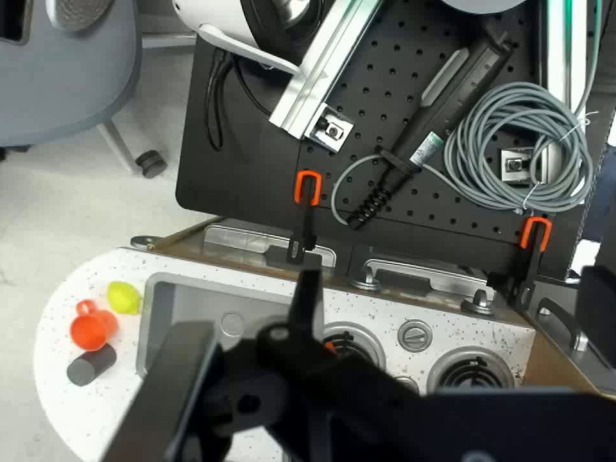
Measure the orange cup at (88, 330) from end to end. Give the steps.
Actual size ≈ 6.2 cm
Opposite edges: (78, 346), (101, 310)
Size in the image = sqrt((101 - 78)^2 + (346 - 310)^2) = 43 px
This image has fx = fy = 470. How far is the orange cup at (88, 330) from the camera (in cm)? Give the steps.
Distance from the camera = focal length * actual size / size in the image = 470 * 6.2 / 43 = 67.8 cm
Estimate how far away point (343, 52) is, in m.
0.48
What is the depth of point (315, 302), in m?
0.13
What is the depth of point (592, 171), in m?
0.50
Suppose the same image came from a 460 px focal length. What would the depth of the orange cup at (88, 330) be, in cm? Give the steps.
Distance from the camera = focal length * actual size / size in the image = 460 * 6.2 / 43 = 66.3 cm
